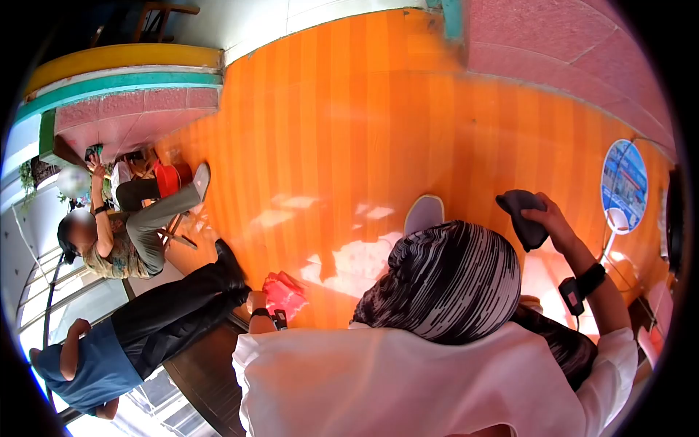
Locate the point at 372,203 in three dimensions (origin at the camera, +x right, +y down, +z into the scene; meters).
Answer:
(0.080, -0.046, 0.607)

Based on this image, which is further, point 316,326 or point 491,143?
point 316,326

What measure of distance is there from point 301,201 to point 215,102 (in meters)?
0.62

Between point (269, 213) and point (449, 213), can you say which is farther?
point (269, 213)

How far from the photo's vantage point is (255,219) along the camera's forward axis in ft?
2.86

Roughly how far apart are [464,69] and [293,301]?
2.685ft

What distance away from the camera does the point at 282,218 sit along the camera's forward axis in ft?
2.60

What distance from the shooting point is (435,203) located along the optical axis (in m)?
0.49

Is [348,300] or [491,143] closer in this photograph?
[491,143]

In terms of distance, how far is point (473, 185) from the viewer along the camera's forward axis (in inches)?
18.20

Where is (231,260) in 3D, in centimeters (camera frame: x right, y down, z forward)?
(-56.6, 20.3, 102.5)

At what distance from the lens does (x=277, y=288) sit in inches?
26.64

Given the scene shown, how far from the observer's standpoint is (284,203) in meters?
0.76

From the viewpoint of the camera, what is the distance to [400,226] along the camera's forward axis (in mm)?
586

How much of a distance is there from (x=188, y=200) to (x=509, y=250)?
1191 millimetres

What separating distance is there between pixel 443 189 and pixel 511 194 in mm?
198

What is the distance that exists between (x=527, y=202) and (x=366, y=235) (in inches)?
17.36

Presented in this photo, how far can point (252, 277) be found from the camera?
1039 mm

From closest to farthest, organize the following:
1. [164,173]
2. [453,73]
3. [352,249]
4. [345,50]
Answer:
[453,73], [345,50], [352,249], [164,173]

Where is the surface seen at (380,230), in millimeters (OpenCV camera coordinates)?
(103, 26, 620)

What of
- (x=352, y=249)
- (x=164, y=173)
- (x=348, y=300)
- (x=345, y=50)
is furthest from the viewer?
(x=164, y=173)

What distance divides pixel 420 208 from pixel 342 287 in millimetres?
403

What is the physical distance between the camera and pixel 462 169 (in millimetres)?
465
